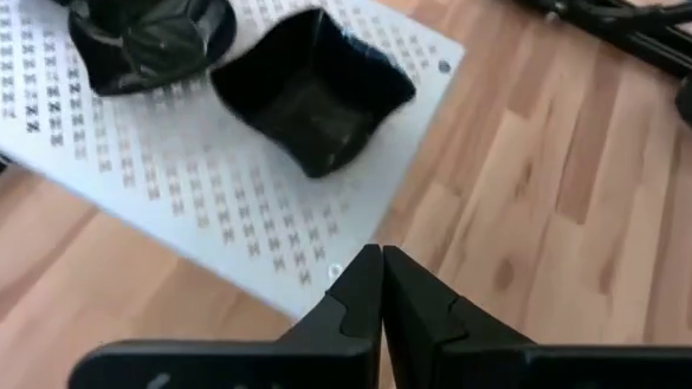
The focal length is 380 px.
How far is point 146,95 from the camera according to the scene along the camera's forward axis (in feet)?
0.799

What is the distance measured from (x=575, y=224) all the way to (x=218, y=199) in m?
0.393

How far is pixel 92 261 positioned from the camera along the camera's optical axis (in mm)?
339

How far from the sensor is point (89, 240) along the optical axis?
34.6 cm

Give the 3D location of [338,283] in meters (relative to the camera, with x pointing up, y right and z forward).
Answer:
(-0.018, -0.001, 0.079)

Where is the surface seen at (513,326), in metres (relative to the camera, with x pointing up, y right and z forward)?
(-0.131, 0.166, 0.373)

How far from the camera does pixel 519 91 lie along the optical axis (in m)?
0.491

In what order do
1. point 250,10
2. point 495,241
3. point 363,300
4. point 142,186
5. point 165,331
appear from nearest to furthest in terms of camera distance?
point 363,300
point 142,186
point 250,10
point 165,331
point 495,241

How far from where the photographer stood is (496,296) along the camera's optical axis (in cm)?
38.2

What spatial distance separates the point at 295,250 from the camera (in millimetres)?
216

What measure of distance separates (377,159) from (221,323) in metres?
0.209

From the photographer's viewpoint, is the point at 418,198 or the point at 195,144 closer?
the point at 195,144

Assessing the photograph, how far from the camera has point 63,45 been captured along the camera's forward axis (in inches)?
9.77

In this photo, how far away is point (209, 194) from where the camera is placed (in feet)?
0.729

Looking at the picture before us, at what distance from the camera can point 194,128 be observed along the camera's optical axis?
0.779 ft

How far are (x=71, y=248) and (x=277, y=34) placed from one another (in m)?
0.273

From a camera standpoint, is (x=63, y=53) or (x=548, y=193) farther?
(x=548, y=193)

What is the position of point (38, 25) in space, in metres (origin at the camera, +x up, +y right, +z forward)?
(0.109, -0.198, 0.249)

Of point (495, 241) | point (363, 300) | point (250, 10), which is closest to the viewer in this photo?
point (363, 300)

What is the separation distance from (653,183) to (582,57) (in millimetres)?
200

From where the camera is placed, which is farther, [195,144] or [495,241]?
[495,241]

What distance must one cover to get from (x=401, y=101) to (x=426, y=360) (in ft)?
0.594

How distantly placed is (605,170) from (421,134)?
0.337 meters
